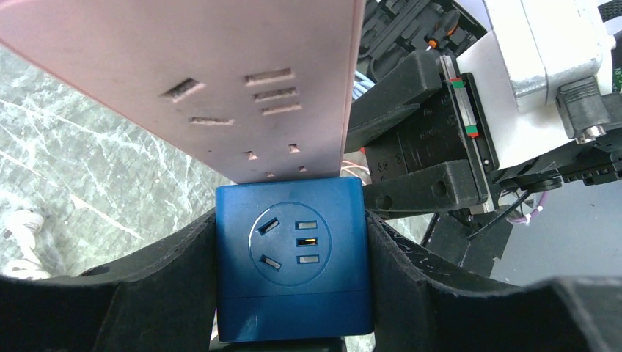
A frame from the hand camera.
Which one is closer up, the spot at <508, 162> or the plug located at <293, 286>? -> The plug located at <293, 286>.
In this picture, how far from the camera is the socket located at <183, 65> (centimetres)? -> 5.6 centimetres.
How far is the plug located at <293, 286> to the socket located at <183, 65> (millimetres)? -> 85 millimetres.
